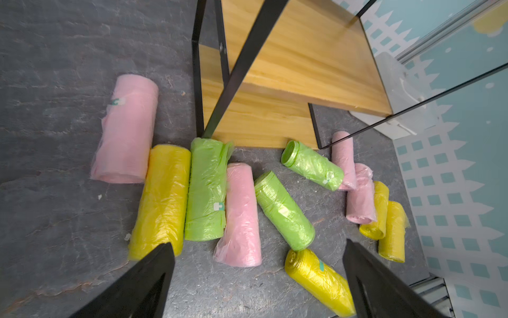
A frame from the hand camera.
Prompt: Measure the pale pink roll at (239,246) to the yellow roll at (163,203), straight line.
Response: about 11.3 cm

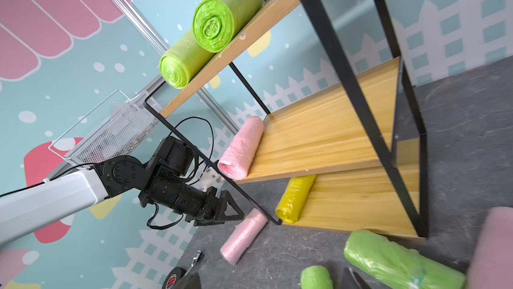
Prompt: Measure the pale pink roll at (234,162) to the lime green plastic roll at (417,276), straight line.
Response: about 30.3 cm

